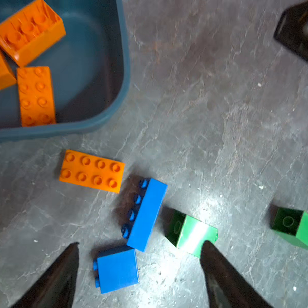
Input: Could you tell me how far to the left or right the glossy square blue brick at (x=118, y=269) is from the fingers (cm)? No need to be exact.
Output: 2 centimeters to the left.
Input: Estimate the distance between the camera and the glossy square blue brick at (x=118, y=269). Report lengths in cm. No need to be exact.
Output: 17 centimeters.
